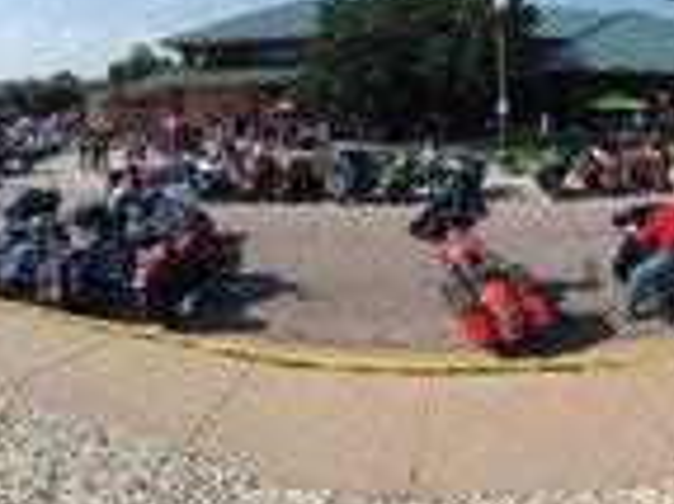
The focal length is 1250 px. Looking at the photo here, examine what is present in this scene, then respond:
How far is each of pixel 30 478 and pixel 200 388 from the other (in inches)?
95.5

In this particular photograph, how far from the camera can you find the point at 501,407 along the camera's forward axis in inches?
376

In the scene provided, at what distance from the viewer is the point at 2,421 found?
9.01m

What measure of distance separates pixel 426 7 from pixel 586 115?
1021 centimetres

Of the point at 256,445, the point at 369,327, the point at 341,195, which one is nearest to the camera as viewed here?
the point at 256,445

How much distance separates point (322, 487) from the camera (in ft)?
25.8

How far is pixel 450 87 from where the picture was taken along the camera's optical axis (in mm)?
50749

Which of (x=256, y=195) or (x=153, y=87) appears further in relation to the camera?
(x=153, y=87)

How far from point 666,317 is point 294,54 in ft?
169

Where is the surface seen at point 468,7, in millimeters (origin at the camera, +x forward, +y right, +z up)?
(51933, 4661, 9503)

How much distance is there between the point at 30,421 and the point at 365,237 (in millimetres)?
10928

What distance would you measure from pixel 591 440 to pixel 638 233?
4426mm

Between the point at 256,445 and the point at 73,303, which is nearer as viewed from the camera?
the point at 256,445

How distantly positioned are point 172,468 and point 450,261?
501cm

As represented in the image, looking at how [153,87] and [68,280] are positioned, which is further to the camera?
[153,87]

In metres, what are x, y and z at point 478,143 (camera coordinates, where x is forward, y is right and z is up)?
(49.53, 4.82, 3.99)

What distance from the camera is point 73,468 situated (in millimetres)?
7984

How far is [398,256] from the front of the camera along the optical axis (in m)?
17.2

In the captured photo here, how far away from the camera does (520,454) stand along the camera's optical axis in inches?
335

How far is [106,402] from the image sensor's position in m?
9.60

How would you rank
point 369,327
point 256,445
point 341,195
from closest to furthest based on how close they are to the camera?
point 256,445, point 369,327, point 341,195

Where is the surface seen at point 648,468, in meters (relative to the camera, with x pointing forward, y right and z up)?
(8.28, 1.80, -1.33)

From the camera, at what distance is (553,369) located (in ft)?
34.8
